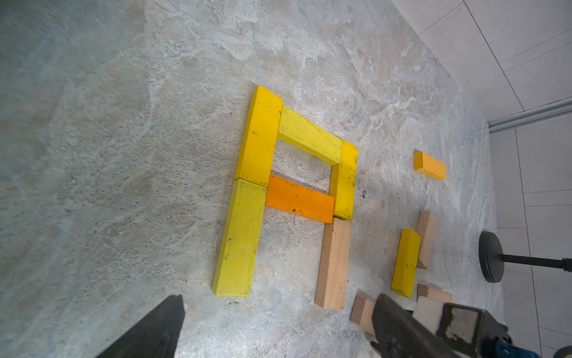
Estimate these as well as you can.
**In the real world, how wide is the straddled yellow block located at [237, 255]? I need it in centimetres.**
Approx. 2.9 cm

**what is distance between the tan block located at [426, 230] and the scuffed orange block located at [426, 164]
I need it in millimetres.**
Approx. 105 mm

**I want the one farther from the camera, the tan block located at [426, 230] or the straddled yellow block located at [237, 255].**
The tan block

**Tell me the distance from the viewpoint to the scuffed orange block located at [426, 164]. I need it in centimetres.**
Approx. 34.4 cm

